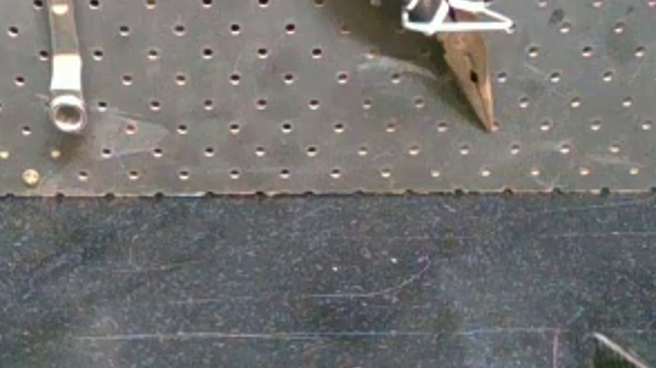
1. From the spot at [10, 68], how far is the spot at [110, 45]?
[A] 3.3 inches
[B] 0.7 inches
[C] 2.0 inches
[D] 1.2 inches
[C]
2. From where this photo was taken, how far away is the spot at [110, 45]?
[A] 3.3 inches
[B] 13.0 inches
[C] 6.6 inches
[B]
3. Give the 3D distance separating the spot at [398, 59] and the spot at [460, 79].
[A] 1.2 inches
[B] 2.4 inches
[A]
